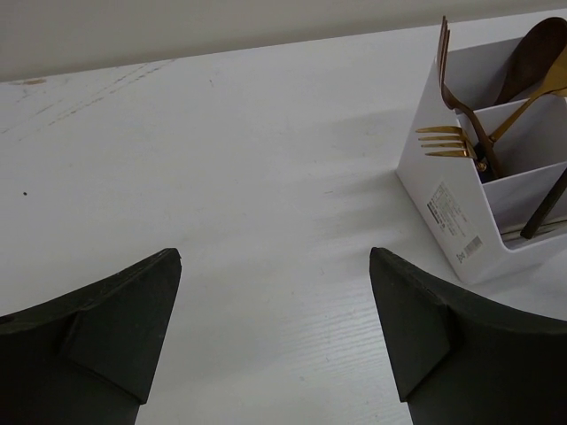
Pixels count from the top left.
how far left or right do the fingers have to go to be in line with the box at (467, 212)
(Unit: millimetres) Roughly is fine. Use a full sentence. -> Laterally, the box lies away from the gripper tips by 149 millimetres to the right.
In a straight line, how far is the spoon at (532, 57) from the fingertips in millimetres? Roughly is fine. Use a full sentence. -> Measured from the fingertips, the spoon at (532, 57) is 273 millimetres away.
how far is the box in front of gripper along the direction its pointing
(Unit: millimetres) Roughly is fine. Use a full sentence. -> Counting only the direction the gripper points, the box is ahead of the jaw tips by 92 millimetres.
